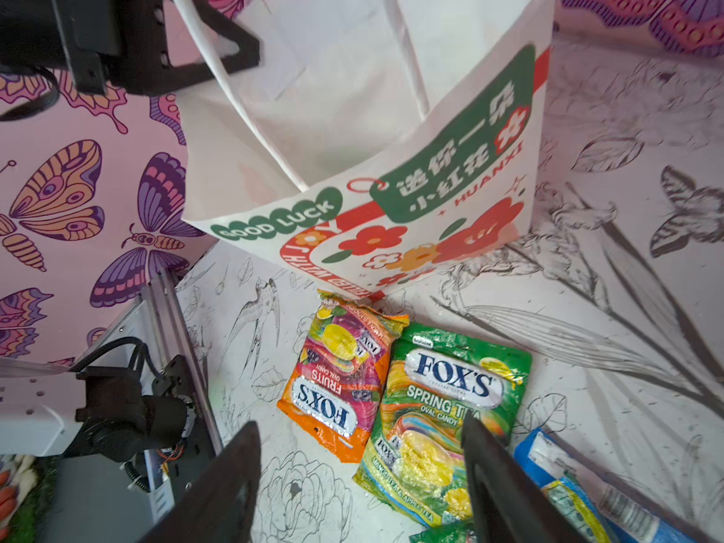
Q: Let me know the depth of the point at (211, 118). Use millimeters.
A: 214 millimeters
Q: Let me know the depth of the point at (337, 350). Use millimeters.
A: 350 millimeters
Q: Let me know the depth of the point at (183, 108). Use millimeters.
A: 201 millimeters
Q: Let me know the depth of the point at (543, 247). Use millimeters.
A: 335 millimeters
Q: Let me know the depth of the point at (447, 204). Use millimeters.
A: 194 millimeters
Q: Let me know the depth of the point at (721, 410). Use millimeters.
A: 238 millimeters
